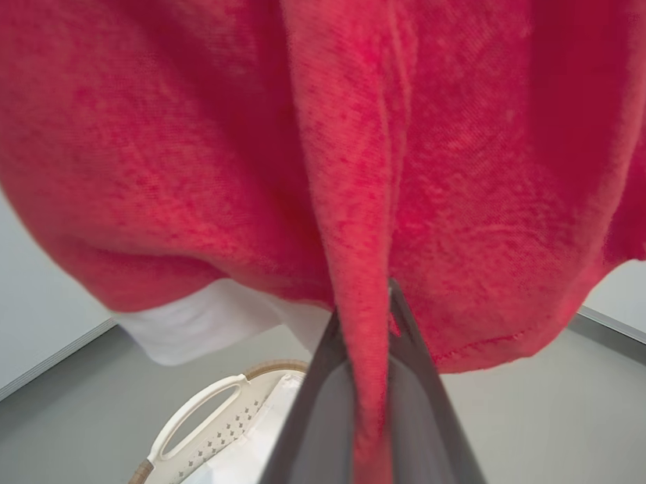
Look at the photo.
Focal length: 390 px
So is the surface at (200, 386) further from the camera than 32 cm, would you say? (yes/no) Yes.
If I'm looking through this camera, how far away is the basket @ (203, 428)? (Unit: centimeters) 41.5 cm from the camera.
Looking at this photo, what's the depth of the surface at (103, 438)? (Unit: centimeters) Roughly 53.9 cm.
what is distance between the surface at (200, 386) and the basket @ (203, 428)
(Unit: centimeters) About 18.7 cm, straight-line.
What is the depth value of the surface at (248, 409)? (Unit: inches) Roughly 17.8 in.
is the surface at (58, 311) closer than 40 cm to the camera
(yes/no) No.
